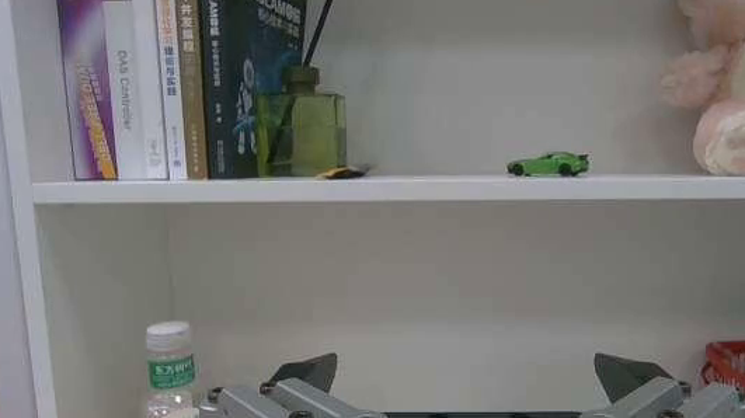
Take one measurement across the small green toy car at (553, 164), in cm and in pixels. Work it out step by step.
True size ≈ 7.9 cm
Opposite edges: (508, 164), (588, 164)
Size in pixels = 588 − 508 = 80 px
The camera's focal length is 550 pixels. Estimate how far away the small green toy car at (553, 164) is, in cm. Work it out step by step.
Distance = focal length × true size ÷ size in pixels = 550 × 7.9 ÷ 80 = 54.3 cm
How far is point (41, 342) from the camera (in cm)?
50.0
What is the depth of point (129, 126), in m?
0.531
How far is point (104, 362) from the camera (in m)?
0.588
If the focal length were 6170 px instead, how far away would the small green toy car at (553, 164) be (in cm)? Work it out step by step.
Distance = focal length × true size ÷ size in pixels = 6170 × 7.9 ÷ 80 = 609.3 cm
